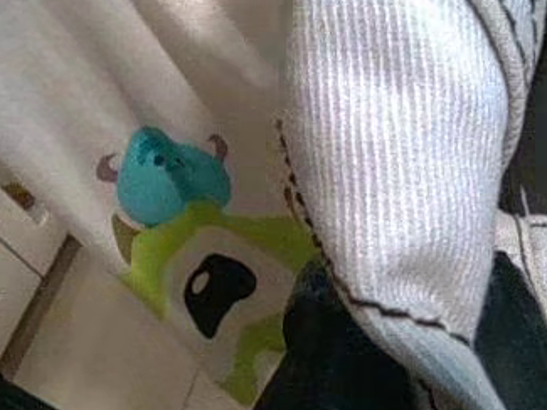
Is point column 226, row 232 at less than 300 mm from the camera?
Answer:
No.
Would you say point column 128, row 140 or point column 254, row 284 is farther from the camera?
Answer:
The farther one is point column 254, row 284.
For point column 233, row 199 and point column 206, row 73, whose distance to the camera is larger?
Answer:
The farther one is point column 233, row 199.
